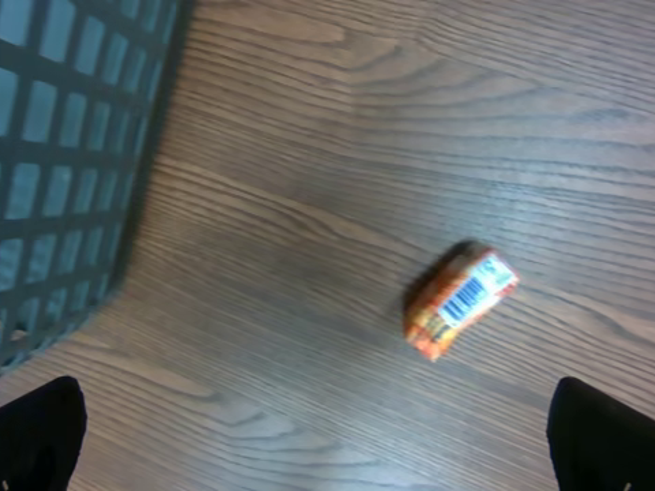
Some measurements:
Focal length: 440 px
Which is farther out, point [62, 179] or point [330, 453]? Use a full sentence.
Between point [62, 179] and point [330, 453], the object deeper in the scene is point [330, 453].

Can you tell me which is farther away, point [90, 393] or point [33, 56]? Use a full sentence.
Measured from the camera, the farther of point [90, 393] and point [33, 56] is point [90, 393].

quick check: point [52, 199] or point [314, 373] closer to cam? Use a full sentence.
Between point [52, 199] and point [314, 373], the one that comes first in depth is point [52, 199].

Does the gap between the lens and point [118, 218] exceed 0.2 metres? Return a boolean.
true

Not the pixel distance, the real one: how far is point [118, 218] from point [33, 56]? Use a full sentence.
The straight-line distance between point [118, 218] and point [33, 56] is 0.132 metres.

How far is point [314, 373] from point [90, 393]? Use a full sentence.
The segment joining point [314, 373] and point [90, 393] has a length of 0.194 metres.

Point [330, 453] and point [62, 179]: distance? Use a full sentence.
The vector from point [330, 453] to point [62, 179] has a length of 0.263 metres.

